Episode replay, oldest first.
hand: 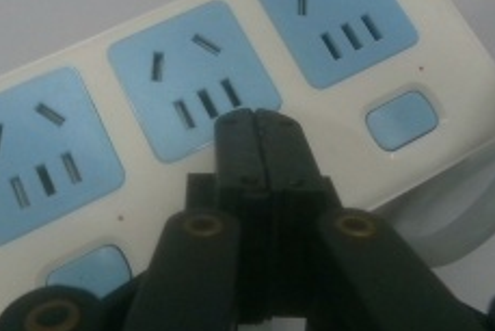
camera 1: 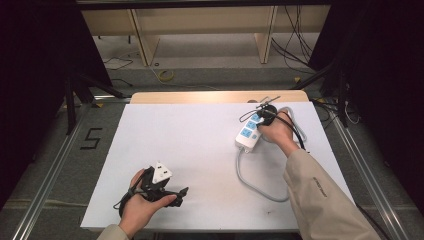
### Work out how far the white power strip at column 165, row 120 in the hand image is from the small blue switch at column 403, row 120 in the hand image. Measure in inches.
2.3 in

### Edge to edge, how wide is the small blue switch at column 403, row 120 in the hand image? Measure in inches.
0.4 in

